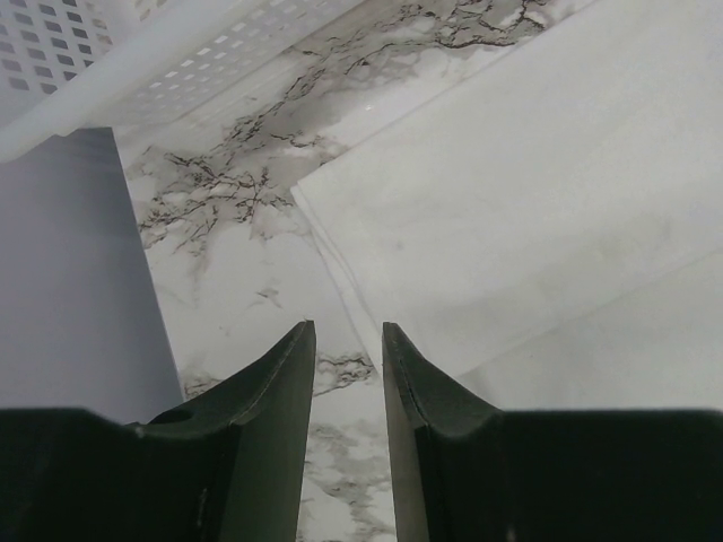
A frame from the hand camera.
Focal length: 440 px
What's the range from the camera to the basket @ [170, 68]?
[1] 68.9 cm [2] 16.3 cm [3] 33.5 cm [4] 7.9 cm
2
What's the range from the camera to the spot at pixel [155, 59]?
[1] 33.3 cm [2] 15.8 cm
2
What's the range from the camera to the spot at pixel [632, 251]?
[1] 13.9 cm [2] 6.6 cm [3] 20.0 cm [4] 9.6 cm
3
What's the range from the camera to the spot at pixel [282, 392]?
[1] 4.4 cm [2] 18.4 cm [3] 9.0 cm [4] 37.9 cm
3
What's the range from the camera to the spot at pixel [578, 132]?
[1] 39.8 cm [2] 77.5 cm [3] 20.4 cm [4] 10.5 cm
3
